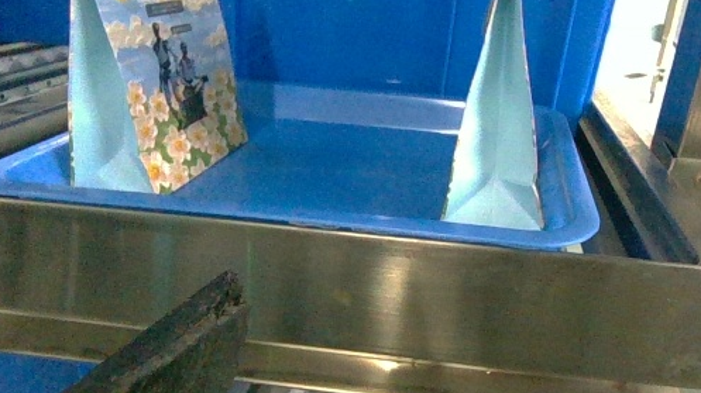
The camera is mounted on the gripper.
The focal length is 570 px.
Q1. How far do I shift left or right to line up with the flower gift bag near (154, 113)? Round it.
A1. 18 cm to the left

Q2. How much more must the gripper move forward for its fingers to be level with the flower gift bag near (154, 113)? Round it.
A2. 23 cm

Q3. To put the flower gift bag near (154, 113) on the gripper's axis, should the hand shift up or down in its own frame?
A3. down

